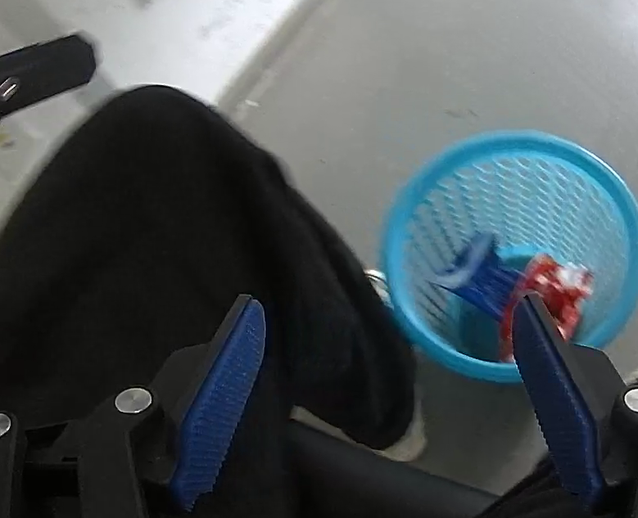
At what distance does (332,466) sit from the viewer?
0.942 ft

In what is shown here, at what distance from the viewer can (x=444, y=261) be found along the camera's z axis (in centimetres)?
60.0

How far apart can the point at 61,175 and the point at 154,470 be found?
0.800 feet

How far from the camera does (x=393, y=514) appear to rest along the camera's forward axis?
0.260m

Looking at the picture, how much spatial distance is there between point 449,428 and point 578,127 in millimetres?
518

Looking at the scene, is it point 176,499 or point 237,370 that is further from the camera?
point 237,370

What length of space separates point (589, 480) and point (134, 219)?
0.816 feet

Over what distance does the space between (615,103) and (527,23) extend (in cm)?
26.2

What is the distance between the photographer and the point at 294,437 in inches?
11.87

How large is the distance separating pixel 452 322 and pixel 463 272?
0.216 ft

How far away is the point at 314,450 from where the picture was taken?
0.968 feet

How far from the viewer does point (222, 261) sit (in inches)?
10.94

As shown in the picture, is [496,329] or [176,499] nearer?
[176,499]

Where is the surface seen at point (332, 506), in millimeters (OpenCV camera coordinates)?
(3, 144, 268)

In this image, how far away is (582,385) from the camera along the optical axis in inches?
3.13

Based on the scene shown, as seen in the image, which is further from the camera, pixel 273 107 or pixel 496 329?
pixel 273 107

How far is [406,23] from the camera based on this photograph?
959mm

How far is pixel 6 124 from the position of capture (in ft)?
2.084

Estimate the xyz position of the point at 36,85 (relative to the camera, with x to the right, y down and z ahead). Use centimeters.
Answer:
(-8.8, -4.8, 13.0)

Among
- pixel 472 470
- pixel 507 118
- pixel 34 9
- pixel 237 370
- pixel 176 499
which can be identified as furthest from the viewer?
pixel 507 118

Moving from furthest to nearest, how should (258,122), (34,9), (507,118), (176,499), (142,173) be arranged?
1. (258,122)
2. (507,118)
3. (34,9)
4. (142,173)
5. (176,499)

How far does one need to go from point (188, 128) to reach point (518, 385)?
53.4 cm

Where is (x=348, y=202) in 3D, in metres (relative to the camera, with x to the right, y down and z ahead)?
(0.049, -0.094, 0.835)
